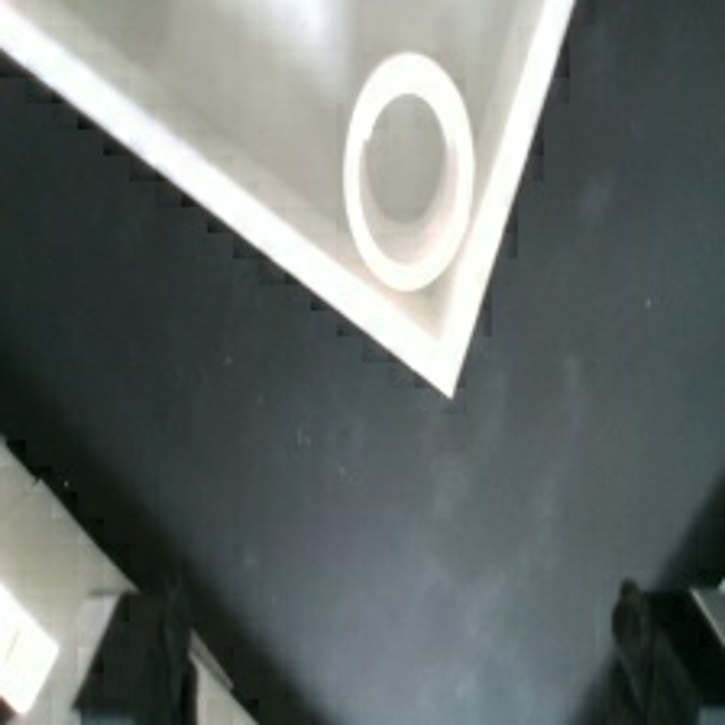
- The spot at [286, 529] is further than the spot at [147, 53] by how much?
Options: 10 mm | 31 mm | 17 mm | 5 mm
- 31 mm
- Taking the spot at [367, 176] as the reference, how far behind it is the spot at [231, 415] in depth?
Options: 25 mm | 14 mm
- 25 mm
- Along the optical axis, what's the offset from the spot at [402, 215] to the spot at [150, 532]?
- 26 mm
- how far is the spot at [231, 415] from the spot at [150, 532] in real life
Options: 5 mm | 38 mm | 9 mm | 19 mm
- 38 mm
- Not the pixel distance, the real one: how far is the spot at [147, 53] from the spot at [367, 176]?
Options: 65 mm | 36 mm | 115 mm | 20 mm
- 65 mm
